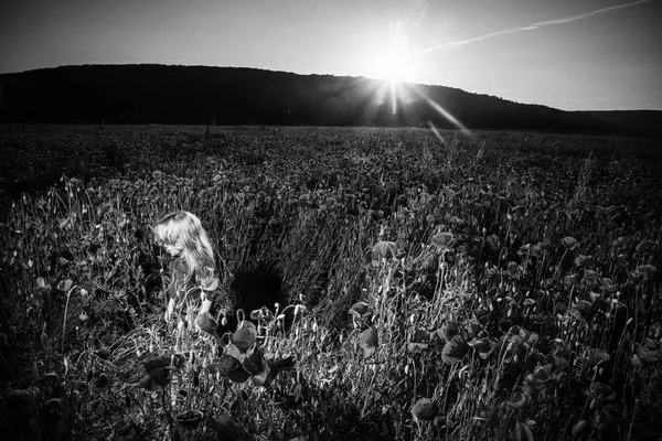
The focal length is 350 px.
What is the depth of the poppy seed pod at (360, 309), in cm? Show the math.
Edges: (348, 309), (369, 309)
Real span ≈ 8.9 cm
Apparent span = 369 - 348 = 21 px
Distance = focal length × real span / apparent span = 350 × 8.9 / 21 = 148.3 cm
